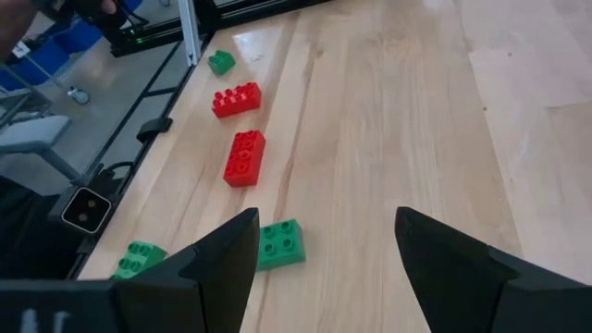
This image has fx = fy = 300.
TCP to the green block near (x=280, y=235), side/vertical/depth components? It needs 2.4 centimeters left, 8.5 centimeters down and 12.0 centimeters forward.
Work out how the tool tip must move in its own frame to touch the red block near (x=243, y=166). Measured from the fingertips in gripper coordinates, the red block near (x=243, y=166) lies 6.6 centimeters left, 5.2 centimeters down and 19.9 centimeters forward.
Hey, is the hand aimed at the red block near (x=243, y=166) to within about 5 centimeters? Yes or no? No.
